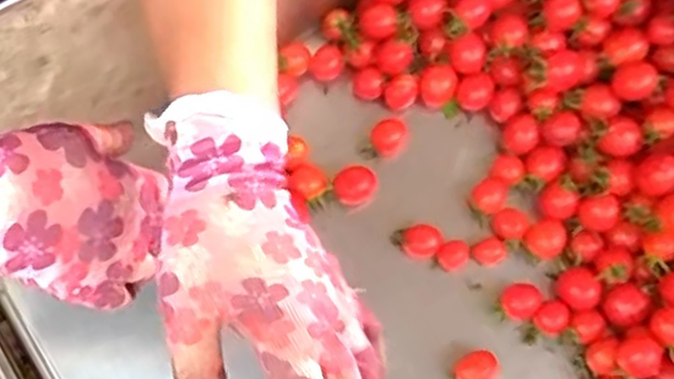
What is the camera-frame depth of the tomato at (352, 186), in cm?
58.8
